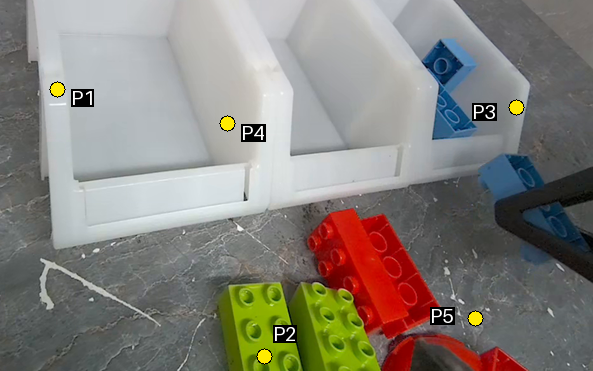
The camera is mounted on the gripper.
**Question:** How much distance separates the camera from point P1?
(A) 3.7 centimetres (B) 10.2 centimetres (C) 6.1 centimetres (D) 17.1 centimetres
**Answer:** D

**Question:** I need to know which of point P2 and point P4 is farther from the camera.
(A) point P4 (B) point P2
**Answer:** A

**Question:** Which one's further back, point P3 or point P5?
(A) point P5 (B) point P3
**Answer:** B

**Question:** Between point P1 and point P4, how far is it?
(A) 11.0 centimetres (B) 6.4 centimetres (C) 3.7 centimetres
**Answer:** A

